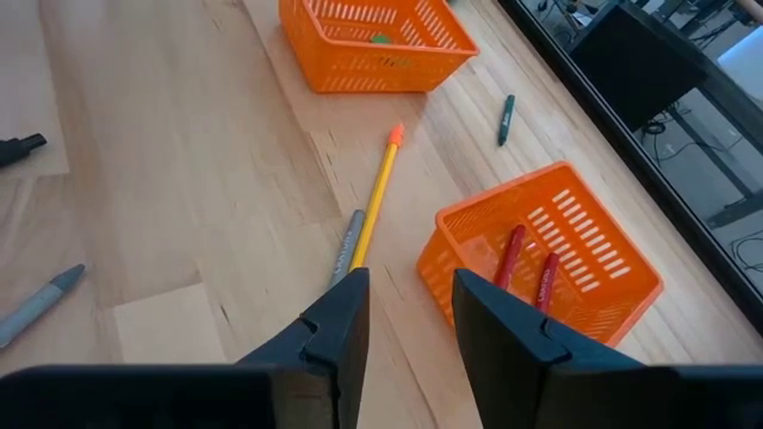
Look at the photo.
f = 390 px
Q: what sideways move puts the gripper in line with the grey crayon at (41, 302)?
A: 15.6 centimetres to the left, roughly.
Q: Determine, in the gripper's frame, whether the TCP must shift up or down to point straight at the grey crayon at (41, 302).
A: You'd move down.
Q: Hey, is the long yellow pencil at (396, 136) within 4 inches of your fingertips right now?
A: nope
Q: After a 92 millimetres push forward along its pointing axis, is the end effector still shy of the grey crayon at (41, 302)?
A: nope
